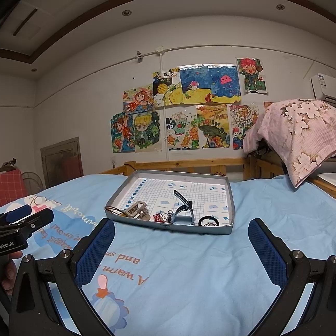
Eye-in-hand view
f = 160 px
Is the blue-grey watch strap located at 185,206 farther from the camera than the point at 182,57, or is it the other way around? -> The point at 182,57.
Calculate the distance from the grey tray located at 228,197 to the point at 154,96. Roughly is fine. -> 46 inches.
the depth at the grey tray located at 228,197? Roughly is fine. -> 19 inches.
